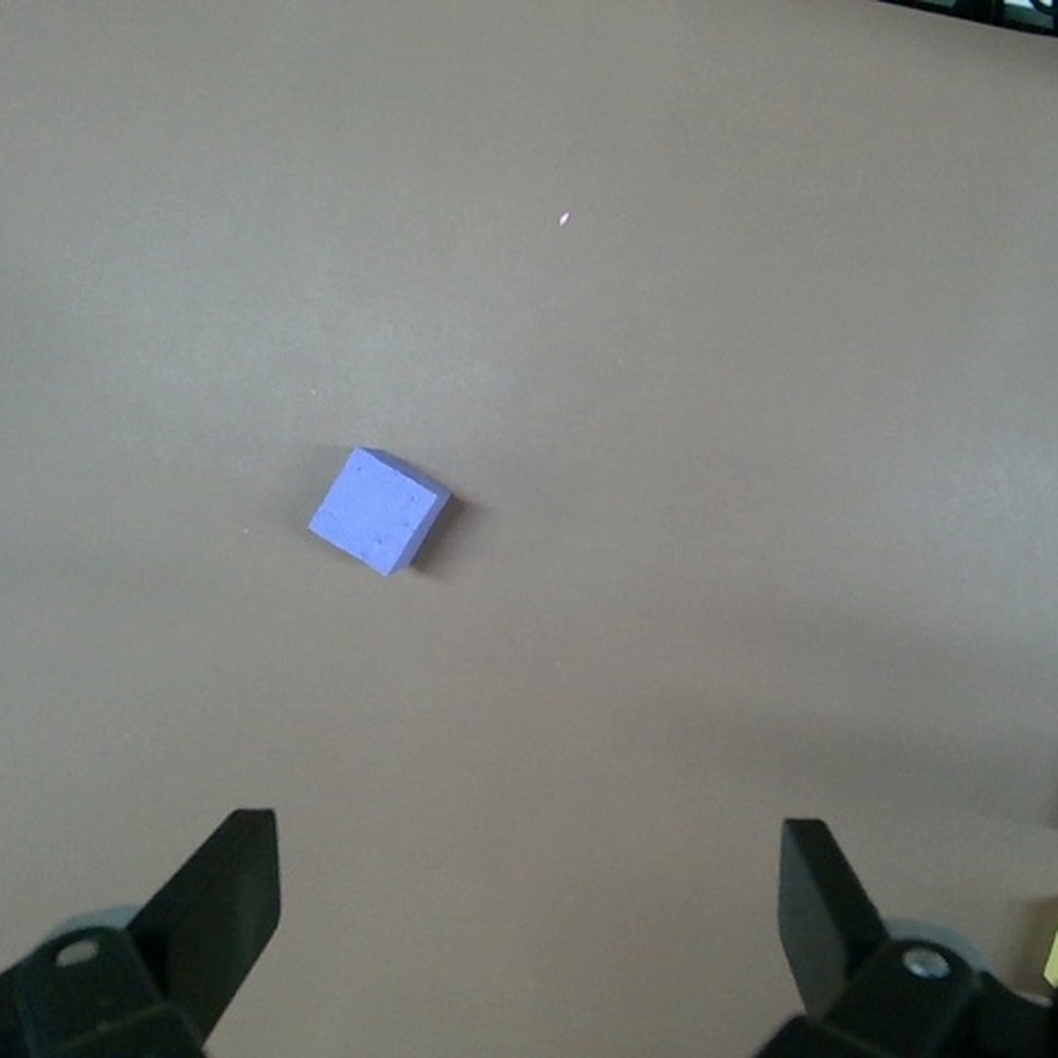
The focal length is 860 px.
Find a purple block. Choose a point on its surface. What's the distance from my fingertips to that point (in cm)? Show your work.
Where the fingertips would meet: pixel (530, 861), depth ≈ 16.4 cm
Purple block: pixel (380, 512), depth ≈ 53.1 cm
Ahead = object depth - fingertip depth = 53.1 - 16.4 = 36.7 cm
Right of the fingertips ≈ -11.6 cm
Down from the fingertips ≈ -7.8 cm
Distance = sqrt(ahead^2 + right^2 + down^2) = sqrt(36.7^2 + (-11.6)^2 + (-7.8)^2) = 39.3 cm
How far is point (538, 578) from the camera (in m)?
0.59
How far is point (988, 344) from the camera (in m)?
0.58
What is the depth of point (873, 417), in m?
0.58
